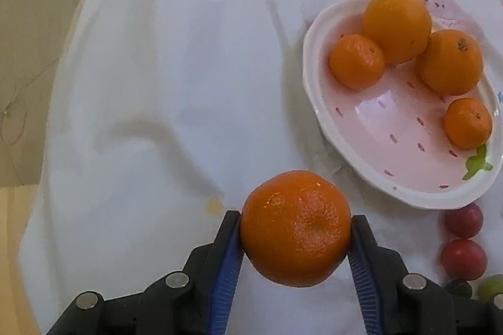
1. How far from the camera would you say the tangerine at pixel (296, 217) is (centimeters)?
Estimated at 10.0 cm.
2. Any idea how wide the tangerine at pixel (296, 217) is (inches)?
roughly 1.5 in
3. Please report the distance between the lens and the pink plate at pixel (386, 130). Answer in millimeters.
Estimated at 240 mm.
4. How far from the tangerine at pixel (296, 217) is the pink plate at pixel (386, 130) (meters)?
Straight line: 0.161 m.
